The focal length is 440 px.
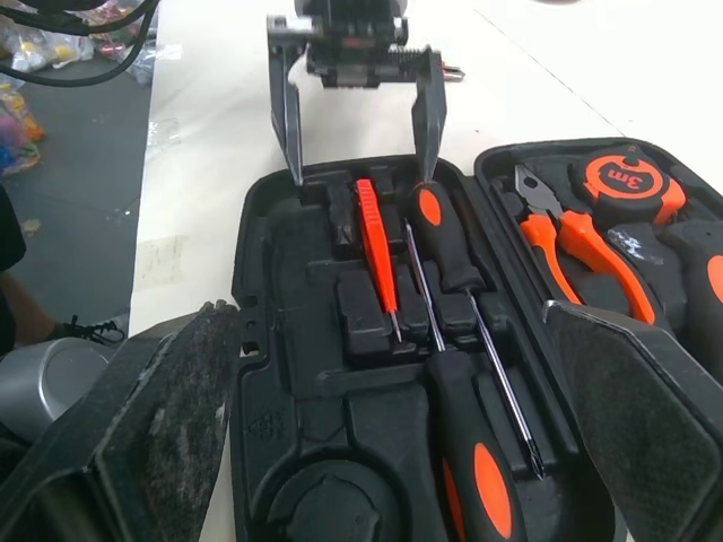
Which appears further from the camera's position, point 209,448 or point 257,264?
point 257,264

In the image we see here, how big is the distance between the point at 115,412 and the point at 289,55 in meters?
0.246

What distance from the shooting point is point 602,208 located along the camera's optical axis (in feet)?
0.890

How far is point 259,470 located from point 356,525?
0.140 ft

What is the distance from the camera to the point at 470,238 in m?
0.256

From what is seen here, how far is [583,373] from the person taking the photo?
0.277 ft

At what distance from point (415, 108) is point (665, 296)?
177 mm

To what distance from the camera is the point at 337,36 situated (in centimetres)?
24.4

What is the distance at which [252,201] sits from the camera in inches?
10.62

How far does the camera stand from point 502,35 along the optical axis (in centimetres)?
50.0

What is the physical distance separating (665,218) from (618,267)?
0.067 m

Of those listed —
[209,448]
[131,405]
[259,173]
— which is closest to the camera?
[131,405]

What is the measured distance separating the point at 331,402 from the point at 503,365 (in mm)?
84

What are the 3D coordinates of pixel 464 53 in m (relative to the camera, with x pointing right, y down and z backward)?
(0.109, -0.235, -0.469)

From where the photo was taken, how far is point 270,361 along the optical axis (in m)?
0.204

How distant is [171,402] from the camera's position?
6.5cm

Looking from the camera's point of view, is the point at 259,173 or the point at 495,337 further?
the point at 259,173

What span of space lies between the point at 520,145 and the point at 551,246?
0.093 m

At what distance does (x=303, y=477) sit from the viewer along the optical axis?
0.575ft

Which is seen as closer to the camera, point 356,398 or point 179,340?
point 179,340

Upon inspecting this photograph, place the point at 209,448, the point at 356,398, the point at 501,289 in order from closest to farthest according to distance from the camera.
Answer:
the point at 209,448 < the point at 356,398 < the point at 501,289

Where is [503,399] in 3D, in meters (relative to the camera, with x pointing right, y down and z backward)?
(0.063, 0.056, -0.199)

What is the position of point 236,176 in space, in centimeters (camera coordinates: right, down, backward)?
(-9.5, -7.3, -33.3)
